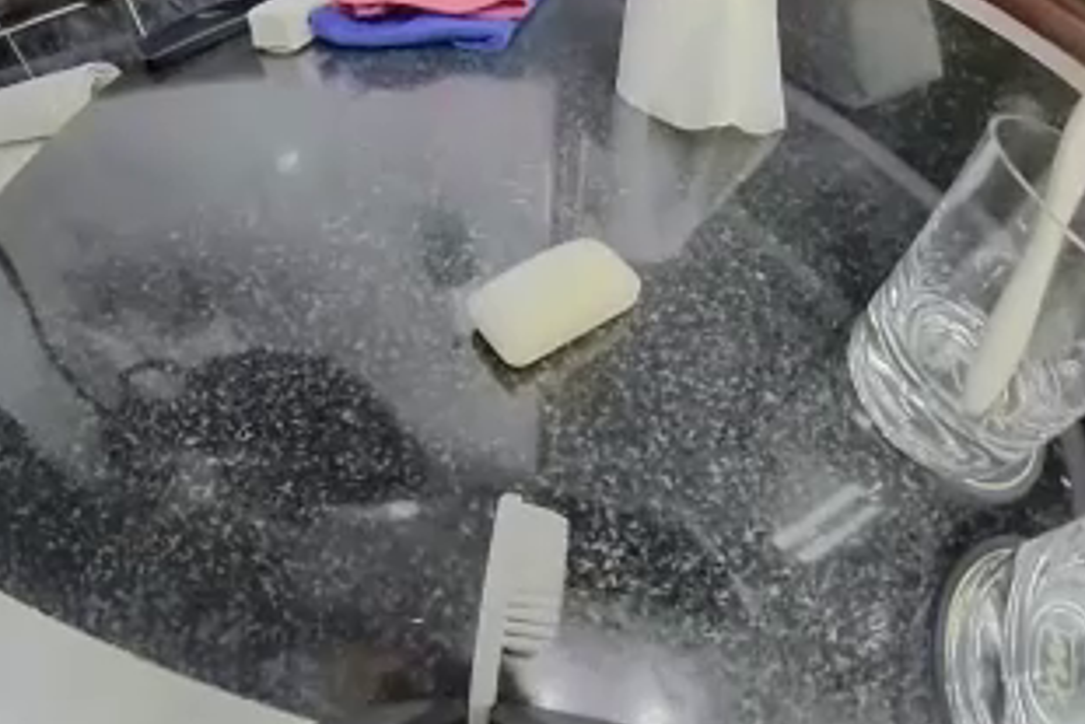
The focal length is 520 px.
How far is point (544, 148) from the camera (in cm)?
23.5
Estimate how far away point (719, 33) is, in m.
0.191
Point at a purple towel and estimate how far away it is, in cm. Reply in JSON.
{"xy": [344, 29], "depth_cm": 29.5}
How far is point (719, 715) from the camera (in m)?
0.121
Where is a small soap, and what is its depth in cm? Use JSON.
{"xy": [575, 285], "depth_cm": 17.0}
